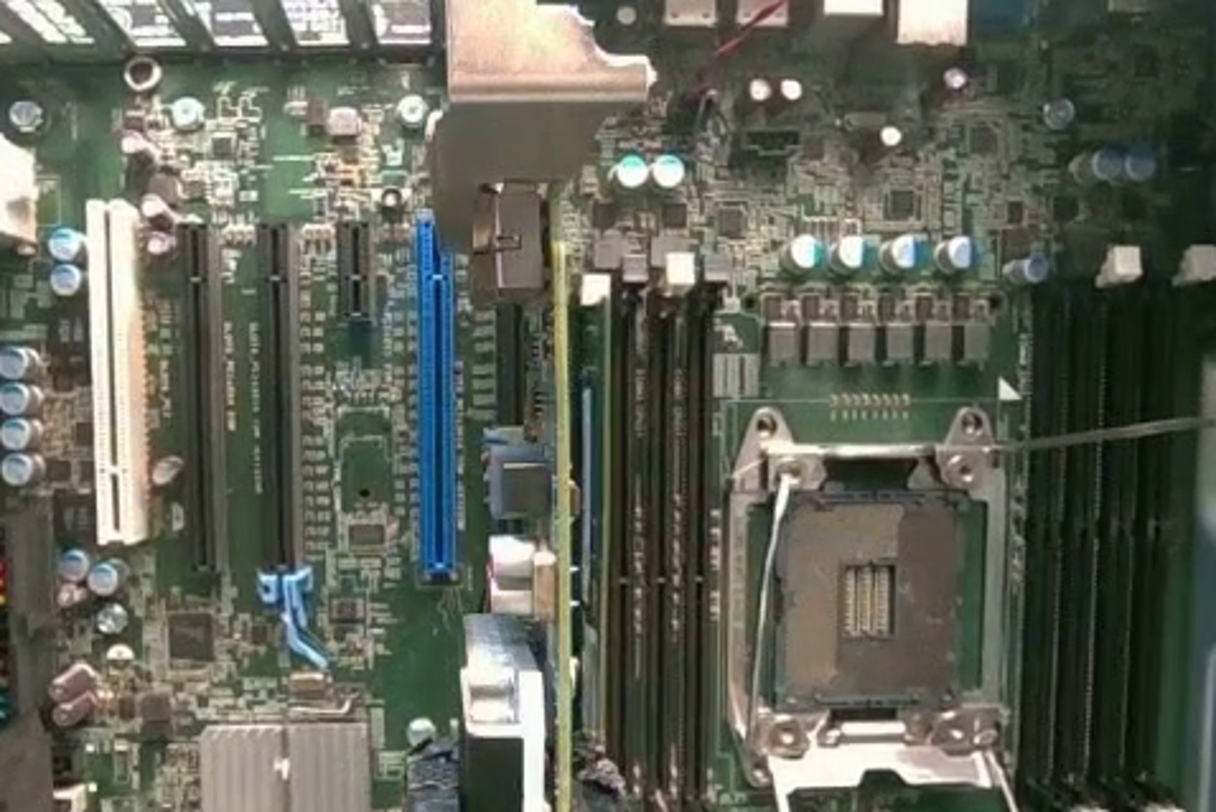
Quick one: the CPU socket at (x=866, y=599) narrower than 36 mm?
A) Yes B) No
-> B
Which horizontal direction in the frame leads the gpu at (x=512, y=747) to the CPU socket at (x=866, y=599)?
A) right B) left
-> A
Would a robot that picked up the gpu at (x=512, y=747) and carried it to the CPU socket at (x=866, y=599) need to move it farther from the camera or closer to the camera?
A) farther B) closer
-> A
